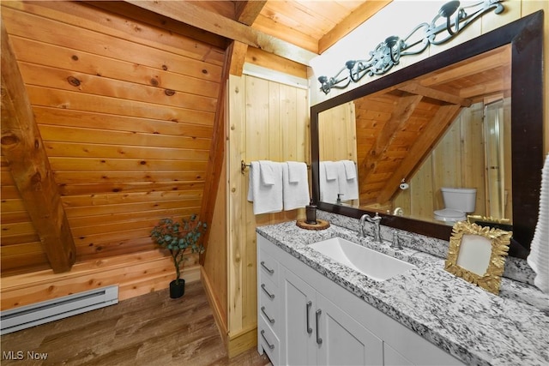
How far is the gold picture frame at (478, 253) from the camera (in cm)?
76.0
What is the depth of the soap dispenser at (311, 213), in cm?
150.8
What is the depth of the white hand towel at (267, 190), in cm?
145.1
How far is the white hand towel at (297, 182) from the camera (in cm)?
155.3
